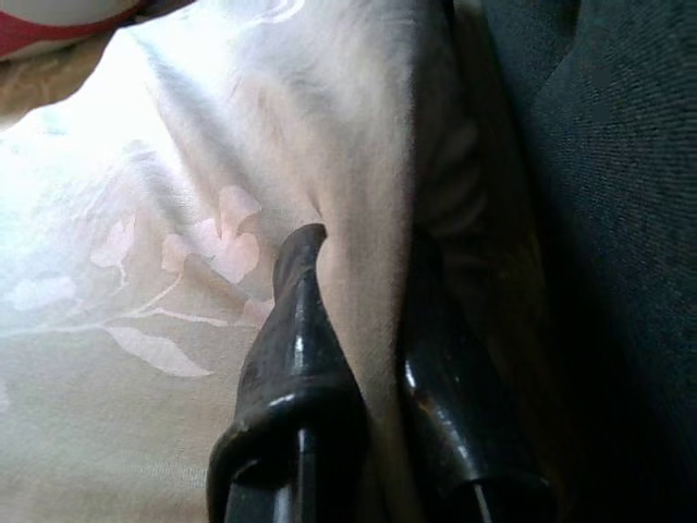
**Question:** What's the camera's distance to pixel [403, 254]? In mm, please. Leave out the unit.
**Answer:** 66

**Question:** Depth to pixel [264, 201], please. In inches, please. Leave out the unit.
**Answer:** 4.5

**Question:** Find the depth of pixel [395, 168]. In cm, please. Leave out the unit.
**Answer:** 7.4

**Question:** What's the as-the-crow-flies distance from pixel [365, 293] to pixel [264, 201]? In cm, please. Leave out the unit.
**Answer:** 6.1

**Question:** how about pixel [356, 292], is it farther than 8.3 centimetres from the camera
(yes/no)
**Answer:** no

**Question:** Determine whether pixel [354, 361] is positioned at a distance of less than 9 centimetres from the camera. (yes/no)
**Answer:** yes

